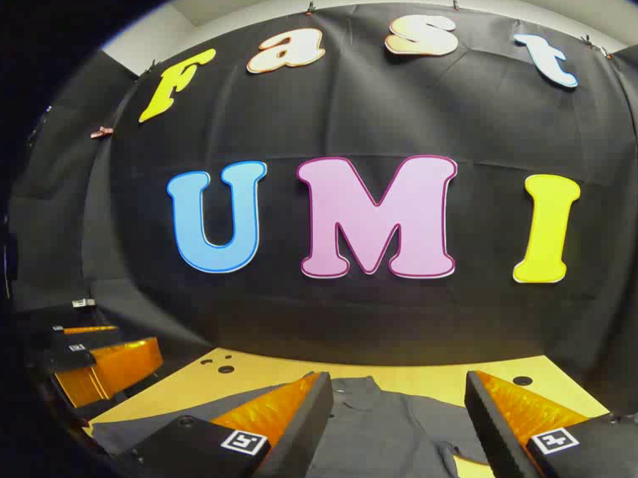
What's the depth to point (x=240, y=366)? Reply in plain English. It's about 72.9 centimetres away.
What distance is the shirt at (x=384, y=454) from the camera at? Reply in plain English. The shirt at (x=384, y=454) sits about 31.8 centimetres away.
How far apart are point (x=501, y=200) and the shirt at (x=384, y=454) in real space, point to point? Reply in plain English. That's roughly 69.9 centimetres.
